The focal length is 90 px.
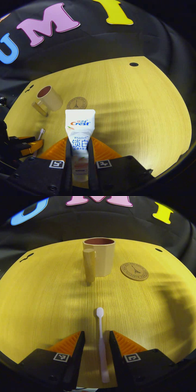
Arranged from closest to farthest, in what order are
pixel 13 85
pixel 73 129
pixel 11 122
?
pixel 73 129 → pixel 11 122 → pixel 13 85

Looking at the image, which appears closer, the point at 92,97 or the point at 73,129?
the point at 73,129

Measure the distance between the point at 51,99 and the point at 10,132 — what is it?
451 millimetres

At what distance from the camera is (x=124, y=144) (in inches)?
7.86

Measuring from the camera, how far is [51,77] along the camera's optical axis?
1.959 ft

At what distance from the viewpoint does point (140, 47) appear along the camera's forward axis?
449 millimetres

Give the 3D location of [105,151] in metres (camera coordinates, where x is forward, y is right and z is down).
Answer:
(0.093, 0.014, 0.076)

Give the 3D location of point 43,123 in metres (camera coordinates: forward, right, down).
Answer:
(0.309, -0.231, 0.128)

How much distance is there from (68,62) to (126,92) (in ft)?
1.549

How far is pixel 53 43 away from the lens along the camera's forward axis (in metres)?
0.398

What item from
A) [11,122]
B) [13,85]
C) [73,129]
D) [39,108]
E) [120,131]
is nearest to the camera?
[73,129]

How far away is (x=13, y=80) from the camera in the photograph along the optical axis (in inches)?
22.64

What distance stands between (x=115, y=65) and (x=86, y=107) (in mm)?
347

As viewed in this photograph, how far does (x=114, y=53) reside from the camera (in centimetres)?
51.8

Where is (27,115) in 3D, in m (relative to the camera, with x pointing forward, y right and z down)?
(0.380, -0.402, 0.115)

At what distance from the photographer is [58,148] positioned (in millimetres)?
90

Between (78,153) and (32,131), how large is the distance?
0.339 m

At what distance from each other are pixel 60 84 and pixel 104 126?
0.388 m

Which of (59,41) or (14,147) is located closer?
(14,147)

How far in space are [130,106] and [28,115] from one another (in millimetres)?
517

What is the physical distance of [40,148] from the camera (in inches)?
8.71

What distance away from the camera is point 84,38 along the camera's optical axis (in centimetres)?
40.6

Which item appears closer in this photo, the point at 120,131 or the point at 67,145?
the point at 67,145
